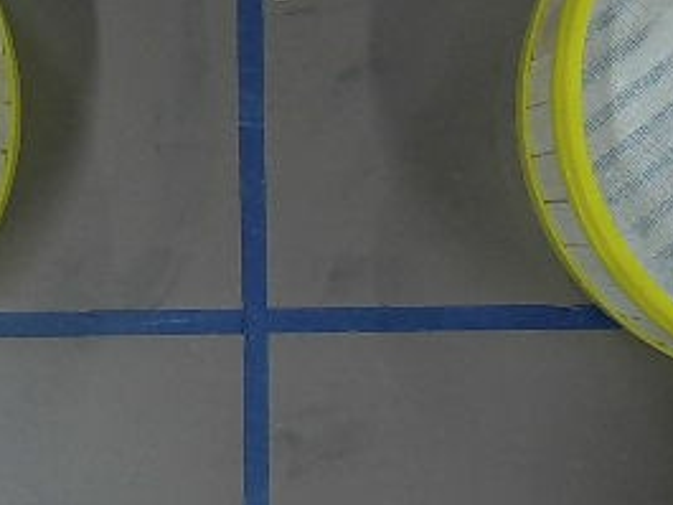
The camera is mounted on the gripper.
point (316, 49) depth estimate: 17.9 in.
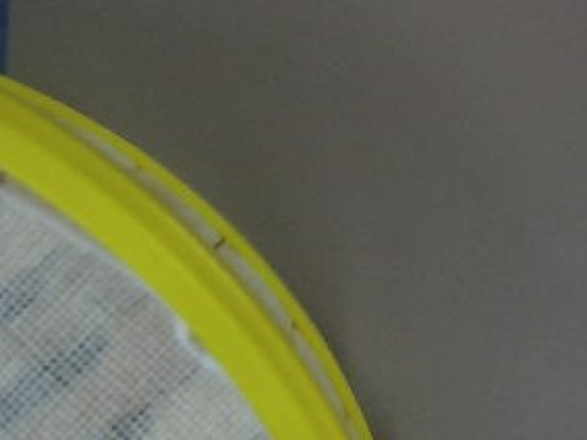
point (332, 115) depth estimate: 6.8 in.
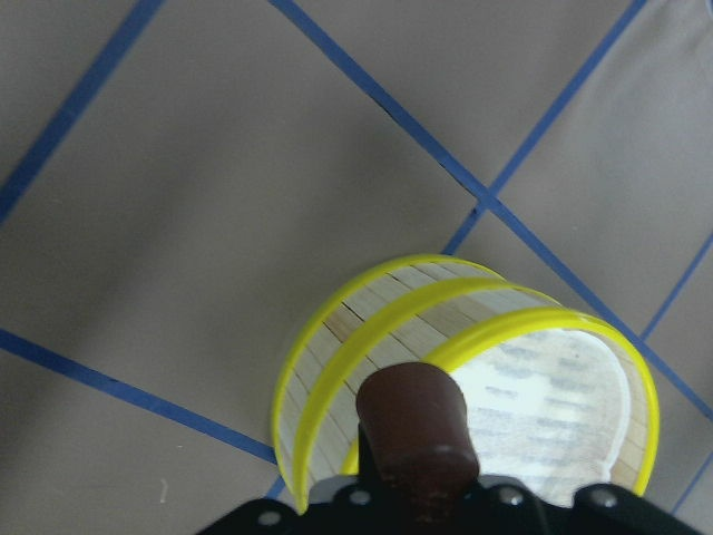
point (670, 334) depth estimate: 19.9 in.
